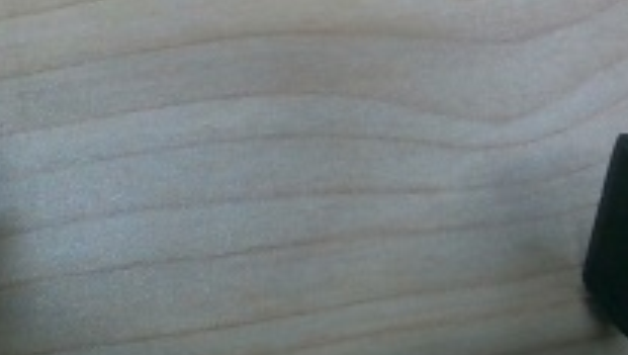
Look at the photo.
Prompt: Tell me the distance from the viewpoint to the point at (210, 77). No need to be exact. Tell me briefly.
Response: 11 centimetres.

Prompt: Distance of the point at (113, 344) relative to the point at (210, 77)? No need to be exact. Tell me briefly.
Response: roughly 5 centimetres

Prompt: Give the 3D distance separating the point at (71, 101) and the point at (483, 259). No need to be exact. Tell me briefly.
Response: They're about 7 centimetres apart.

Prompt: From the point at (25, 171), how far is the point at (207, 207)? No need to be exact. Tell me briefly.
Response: Close to 3 centimetres.

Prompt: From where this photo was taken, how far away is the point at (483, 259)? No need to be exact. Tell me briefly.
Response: Close to 11 centimetres.

